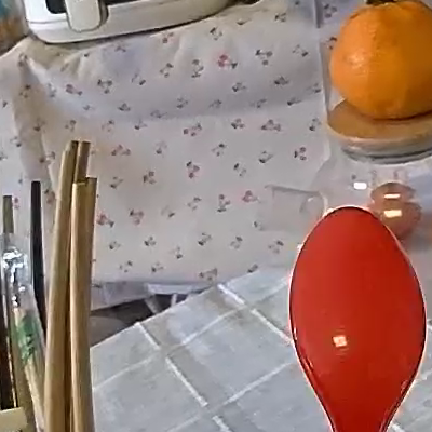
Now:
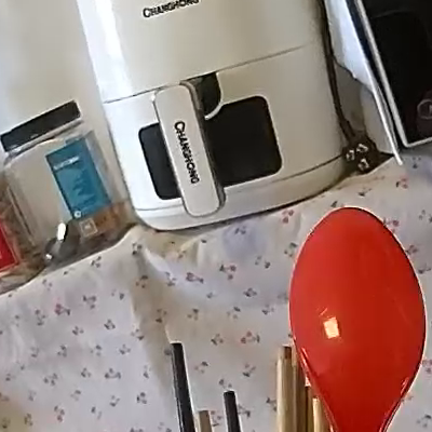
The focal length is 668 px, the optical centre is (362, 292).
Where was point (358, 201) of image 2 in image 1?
[236, 30]
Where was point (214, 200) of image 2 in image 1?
[96, 16]
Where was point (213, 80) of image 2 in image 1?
out of view
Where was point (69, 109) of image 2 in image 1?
out of view
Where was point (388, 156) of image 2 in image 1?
out of view
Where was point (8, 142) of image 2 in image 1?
out of view
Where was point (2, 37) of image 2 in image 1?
out of view
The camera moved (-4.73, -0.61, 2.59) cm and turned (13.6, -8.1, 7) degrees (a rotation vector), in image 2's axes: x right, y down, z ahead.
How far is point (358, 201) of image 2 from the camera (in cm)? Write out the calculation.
Match in image 1: (236, 30)
Lens distortion: too large to triangulate
Depth by eye ≈ 60.6 cm
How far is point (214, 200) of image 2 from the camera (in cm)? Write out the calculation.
Match in image 1: (96, 16)
Lens distortion: too large to triangulate
Depth by eye ≈ 55.3 cm
